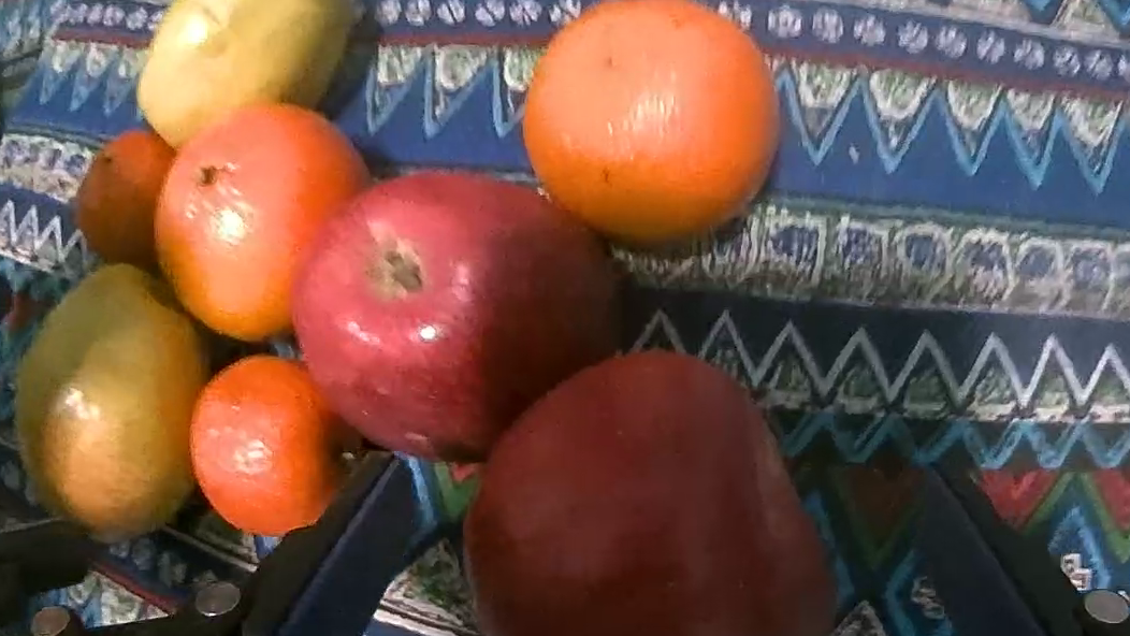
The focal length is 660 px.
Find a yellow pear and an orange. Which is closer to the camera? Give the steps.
Yellow pear: pixel (259, 30), depth ~ 16.3 cm
Orange: pixel (653, 117), depth ~ 14.2 cm
Comparison: 14.2 < 16.3
Closer to the camera: orange
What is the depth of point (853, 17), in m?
0.20
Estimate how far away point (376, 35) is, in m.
0.22
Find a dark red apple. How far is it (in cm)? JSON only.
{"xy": [647, 564], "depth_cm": 9.1}
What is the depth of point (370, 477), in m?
0.10
